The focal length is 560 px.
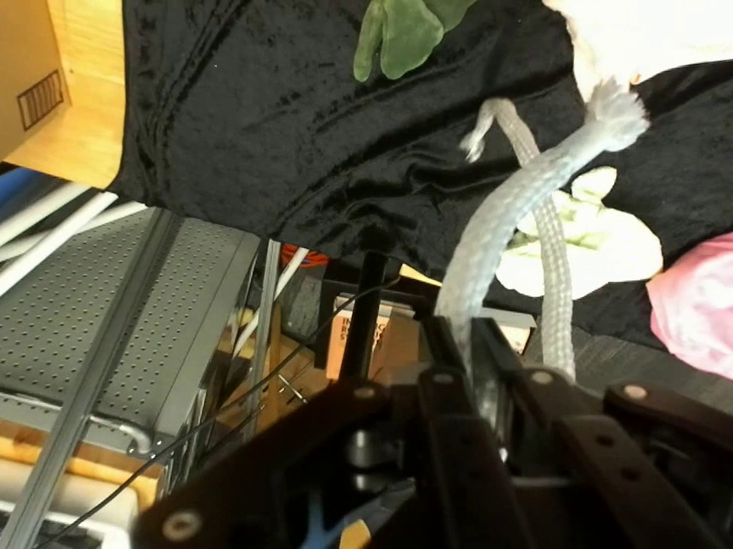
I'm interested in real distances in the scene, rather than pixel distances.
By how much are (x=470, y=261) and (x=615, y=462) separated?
0.082 m

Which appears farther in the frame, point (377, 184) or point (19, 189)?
point (19, 189)

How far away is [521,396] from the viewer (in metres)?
0.124

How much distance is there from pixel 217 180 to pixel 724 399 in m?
2.091

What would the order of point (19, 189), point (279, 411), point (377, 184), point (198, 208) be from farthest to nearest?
point (279, 411) > point (19, 189) > point (198, 208) > point (377, 184)

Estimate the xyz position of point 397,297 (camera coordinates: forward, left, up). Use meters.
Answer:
(1.289, -0.071, -0.054)

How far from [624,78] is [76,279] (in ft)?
4.051

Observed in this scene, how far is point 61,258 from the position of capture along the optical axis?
4.431 feet

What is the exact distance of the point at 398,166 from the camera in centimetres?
63.1

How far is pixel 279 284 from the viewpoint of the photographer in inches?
75.95

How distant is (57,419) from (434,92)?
0.886 meters

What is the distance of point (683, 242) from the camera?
0.646 metres

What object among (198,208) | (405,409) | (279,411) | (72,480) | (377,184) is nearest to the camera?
(405,409)

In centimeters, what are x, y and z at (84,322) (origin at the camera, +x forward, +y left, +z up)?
(123.3, 62.5, -10.7)

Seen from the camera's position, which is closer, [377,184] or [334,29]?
[334,29]

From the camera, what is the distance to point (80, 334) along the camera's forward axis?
3.957 ft

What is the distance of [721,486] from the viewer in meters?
0.107

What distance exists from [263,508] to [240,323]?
2.003 meters

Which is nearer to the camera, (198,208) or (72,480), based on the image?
(198,208)

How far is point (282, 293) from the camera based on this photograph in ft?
6.569

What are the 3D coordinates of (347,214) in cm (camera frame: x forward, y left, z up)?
(67.9, 2.3, 7.3)

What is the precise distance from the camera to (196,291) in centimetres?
143.7

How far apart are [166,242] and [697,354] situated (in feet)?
3.876
